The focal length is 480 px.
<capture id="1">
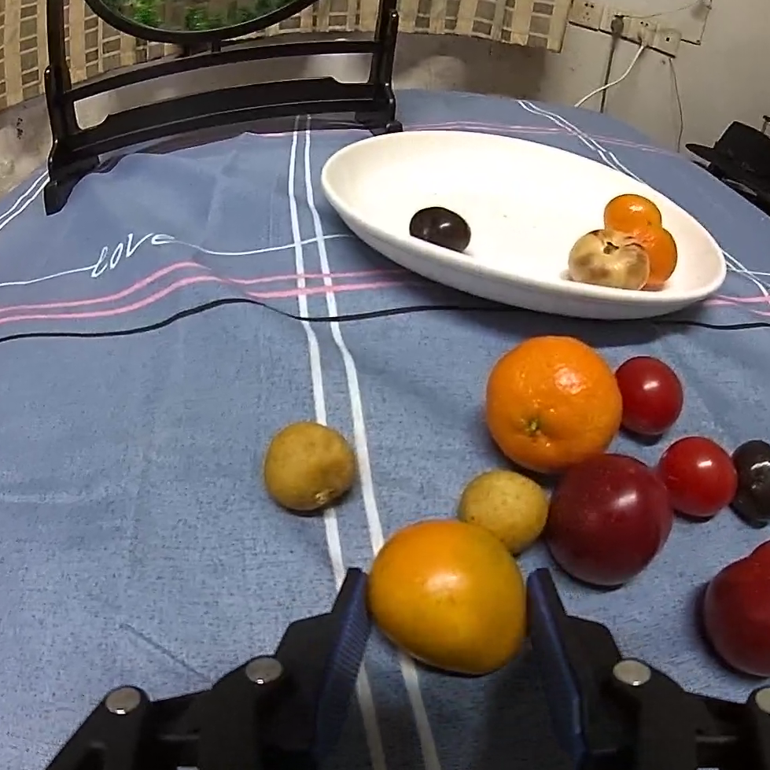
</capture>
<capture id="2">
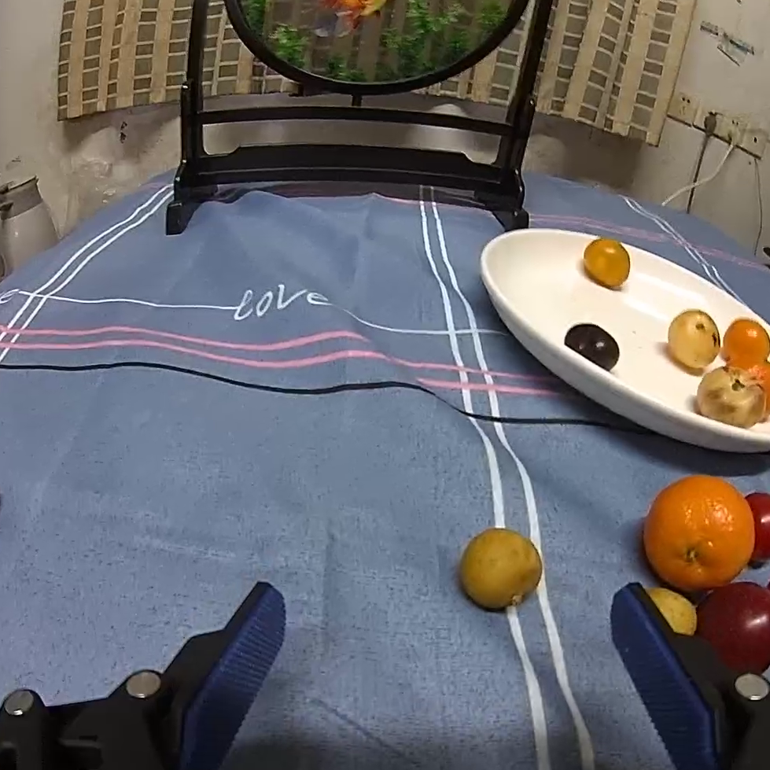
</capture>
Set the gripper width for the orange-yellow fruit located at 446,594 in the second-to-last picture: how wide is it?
approx. 4 cm

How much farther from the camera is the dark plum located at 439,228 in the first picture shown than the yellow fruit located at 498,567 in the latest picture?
7 cm

